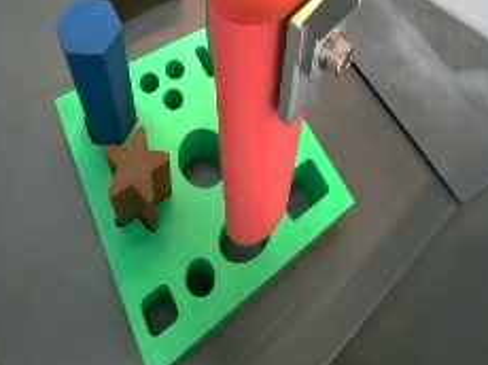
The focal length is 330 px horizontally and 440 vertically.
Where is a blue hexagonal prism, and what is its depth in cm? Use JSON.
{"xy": [90, 32], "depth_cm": 25.9}
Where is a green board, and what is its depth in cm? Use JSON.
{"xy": [179, 283], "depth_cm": 29.1}
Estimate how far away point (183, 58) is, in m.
0.390
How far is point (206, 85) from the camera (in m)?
0.379
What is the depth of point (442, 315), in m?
0.281
